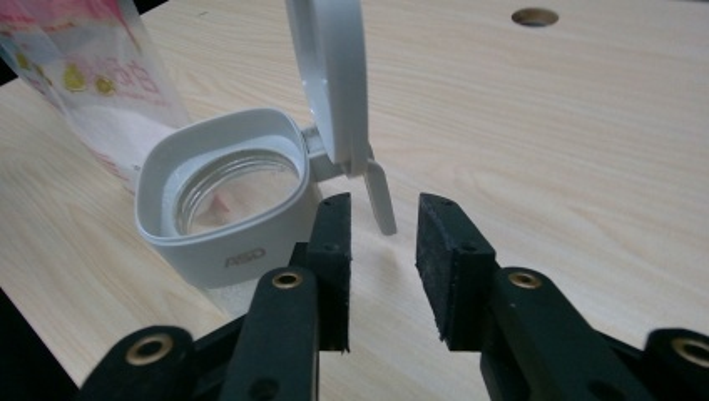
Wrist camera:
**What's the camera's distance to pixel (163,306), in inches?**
9.2 inches.

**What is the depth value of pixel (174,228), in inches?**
6.4 inches.

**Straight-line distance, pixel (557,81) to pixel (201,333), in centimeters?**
35.3 centimeters.

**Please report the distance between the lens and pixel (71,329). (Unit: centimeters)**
23.2 centimeters.

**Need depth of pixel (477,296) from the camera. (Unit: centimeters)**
7.7 centimeters.

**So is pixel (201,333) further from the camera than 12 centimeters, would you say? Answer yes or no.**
Yes.

